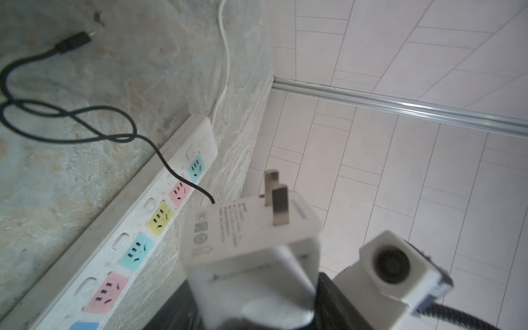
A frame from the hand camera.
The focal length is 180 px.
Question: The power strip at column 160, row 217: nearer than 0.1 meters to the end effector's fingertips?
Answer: no

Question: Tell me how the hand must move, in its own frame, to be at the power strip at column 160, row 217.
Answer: left: 0.125 meters / down: 0.069 meters / forward: 0.129 meters

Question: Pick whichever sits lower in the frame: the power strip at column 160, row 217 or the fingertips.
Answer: the fingertips

